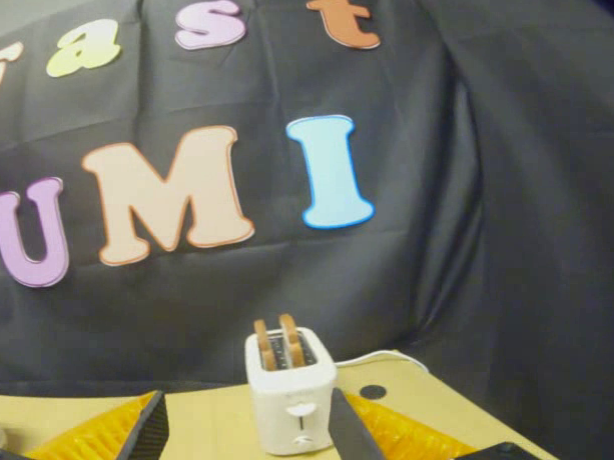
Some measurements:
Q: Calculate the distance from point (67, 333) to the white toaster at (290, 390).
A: About 24.2in
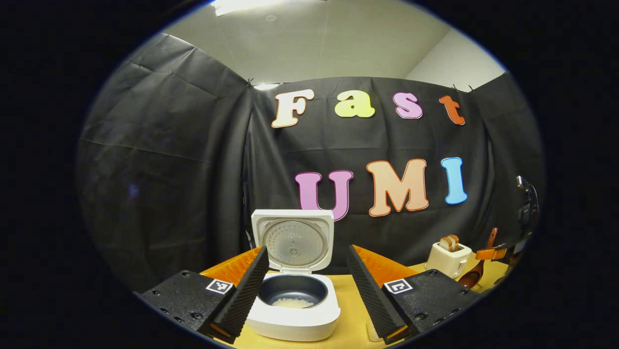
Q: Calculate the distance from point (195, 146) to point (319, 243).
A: About 25.3in
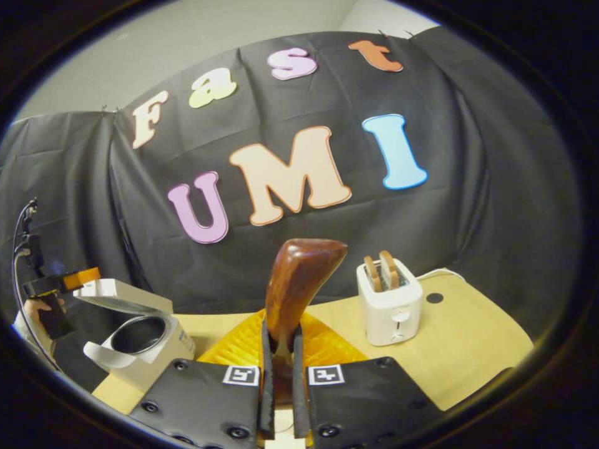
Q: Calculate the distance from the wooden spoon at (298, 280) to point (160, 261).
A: About 36.1in
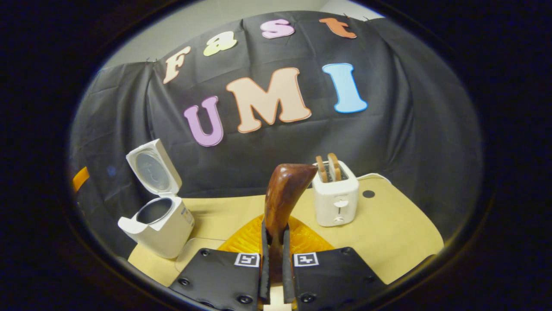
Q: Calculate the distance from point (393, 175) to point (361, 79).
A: About 25.2in
